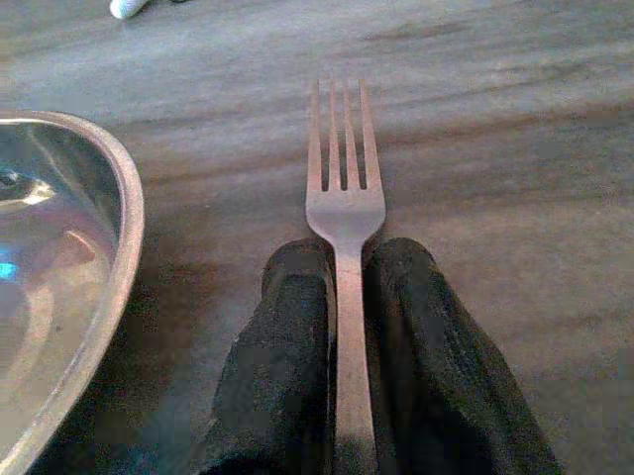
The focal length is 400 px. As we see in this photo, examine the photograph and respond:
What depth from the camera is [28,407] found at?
0.296 ft

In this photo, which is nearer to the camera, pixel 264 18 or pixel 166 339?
pixel 166 339

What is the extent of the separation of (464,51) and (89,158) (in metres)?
0.140

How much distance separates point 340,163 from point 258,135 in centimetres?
3.6

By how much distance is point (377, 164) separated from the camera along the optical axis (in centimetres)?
12.3

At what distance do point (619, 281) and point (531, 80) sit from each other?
3.21 inches

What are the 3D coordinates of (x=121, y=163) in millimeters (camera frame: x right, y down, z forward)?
(-49, -17, 100)

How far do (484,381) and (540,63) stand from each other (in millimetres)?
132

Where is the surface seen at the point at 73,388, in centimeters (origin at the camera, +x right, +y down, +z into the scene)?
(-4.0, 2.6, 6.6)

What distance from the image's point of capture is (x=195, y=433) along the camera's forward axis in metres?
0.084

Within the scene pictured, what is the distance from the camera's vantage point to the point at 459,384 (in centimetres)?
5.9

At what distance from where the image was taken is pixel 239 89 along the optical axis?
16.5 cm

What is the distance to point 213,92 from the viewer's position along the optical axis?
0.167 meters

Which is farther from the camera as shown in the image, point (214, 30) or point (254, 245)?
point (214, 30)

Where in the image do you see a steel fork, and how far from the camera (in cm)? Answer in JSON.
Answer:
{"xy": [345, 213], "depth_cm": 11.5}

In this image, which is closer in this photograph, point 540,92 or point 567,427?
point 567,427

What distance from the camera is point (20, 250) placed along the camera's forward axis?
0.387 ft

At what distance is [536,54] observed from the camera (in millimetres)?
149
